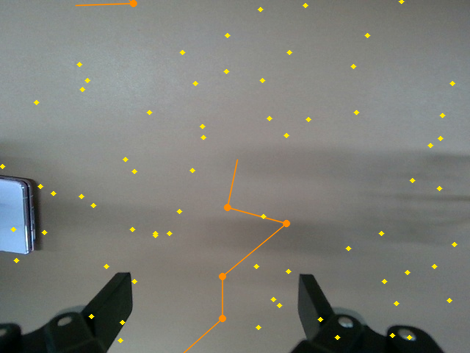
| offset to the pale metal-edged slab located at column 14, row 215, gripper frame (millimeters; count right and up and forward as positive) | [-231, 2, 148] |
